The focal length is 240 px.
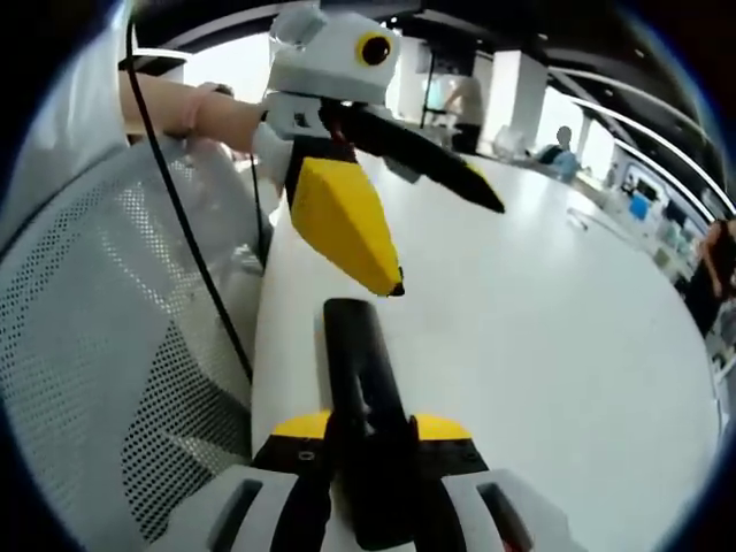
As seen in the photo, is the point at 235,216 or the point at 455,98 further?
the point at 455,98

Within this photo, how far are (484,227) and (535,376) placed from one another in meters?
0.21

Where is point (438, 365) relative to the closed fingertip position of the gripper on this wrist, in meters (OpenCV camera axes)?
(0.032, -0.010, 0.021)

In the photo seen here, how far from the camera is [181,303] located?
5.03 inches

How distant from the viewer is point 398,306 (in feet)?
0.60

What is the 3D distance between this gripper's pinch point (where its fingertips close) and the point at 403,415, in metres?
0.02

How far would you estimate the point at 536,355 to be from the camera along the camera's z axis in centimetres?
15.4

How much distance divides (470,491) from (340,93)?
0.631 ft

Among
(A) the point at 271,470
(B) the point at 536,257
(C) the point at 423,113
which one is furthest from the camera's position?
(C) the point at 423,113

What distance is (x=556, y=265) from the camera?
247mm

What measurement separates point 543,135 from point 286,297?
4291mm

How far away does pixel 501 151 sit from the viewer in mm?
2312

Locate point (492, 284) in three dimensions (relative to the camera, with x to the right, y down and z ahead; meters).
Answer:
(0.114, -0.010, 0.208)

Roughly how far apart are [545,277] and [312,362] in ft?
0.85

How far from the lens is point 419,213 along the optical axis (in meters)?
0.30

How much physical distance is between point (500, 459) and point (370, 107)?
239 mm

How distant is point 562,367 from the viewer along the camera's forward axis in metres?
0.14

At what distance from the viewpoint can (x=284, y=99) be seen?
0.295 feet

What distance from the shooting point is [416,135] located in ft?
0.43

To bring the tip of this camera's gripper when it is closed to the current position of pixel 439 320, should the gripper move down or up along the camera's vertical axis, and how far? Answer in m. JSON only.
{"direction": "up", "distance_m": 0.037}

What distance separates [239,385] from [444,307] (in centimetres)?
16.1

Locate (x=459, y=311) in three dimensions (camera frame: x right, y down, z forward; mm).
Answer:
(70, 12, 182)

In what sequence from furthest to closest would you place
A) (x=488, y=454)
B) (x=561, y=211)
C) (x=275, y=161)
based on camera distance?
(x=561, y=211), (x=488, y=454), (x=275, y=161)

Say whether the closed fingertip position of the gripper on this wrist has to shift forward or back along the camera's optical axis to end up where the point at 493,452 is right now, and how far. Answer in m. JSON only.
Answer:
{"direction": "back", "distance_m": 0.022}

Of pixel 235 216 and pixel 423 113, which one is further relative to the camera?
pixel 423 113

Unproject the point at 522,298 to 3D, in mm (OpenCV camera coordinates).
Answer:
(143, 3, 198)
